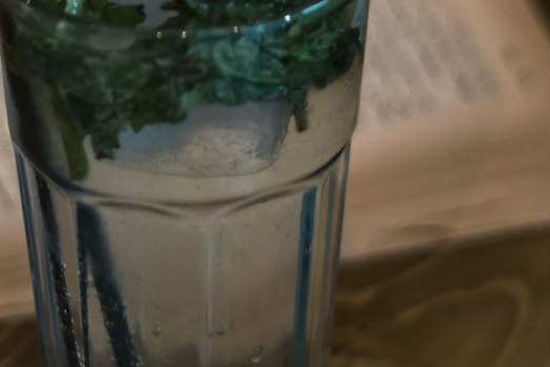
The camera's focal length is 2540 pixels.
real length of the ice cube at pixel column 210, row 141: 3.4 centimetres
